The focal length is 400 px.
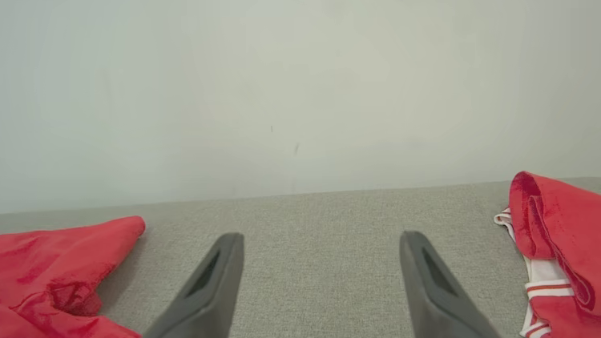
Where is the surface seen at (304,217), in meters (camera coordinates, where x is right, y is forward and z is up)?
(0.004, 0.441, -0.055)

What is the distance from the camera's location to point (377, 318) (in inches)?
11.12

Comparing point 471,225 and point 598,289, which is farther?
point 471,225

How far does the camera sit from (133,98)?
0.622 m

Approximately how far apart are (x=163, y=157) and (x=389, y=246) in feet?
1.407

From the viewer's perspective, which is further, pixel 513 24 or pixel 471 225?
pixel 513 24

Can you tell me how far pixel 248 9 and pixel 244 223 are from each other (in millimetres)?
283

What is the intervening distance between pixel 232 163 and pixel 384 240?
33.9cm

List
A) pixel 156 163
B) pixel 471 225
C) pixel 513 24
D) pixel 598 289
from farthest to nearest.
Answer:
1. pixel 156 163
2. pixel 513 24
3. pixel 471 225
4. pixel 598 289

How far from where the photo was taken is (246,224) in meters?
0.449

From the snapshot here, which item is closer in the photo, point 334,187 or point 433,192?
point 433,192

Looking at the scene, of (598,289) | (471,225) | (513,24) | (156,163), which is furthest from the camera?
(156,163)

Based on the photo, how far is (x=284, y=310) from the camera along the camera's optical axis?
307 mm

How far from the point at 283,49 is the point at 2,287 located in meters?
0.416

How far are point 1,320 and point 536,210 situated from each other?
1.449ft

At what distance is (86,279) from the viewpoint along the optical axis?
12.72 inches

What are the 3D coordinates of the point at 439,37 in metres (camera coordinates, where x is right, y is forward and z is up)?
(0.180, 0.529, 0.170)

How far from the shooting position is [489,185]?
44.7cm

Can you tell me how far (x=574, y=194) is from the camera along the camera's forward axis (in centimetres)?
32.6

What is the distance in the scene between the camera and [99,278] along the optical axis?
0.337 meters

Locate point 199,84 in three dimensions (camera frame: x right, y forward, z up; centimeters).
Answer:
(-14.3, 60.0, 11.7)

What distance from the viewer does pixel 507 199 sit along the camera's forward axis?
0.413m

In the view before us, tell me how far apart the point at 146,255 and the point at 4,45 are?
0.418 m
